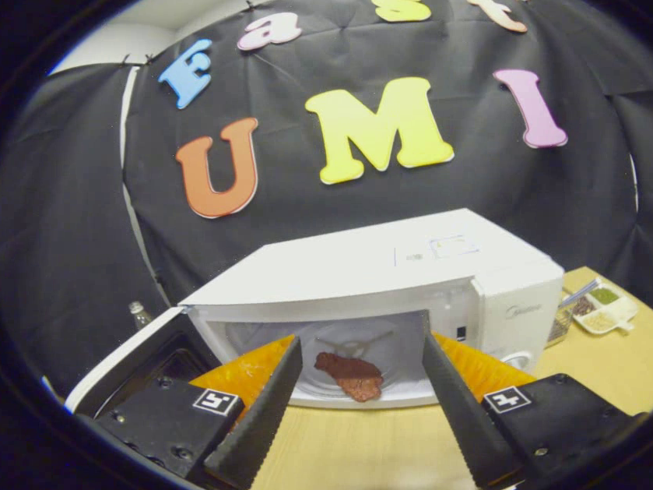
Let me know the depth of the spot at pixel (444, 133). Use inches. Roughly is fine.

22 in

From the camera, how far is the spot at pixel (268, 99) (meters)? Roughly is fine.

0.61 m

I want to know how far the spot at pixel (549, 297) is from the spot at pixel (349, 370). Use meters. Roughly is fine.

0.30 m

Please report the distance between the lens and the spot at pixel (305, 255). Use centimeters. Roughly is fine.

36 cm

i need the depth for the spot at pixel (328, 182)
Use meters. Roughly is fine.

0.66 m

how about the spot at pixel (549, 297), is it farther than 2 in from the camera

yes

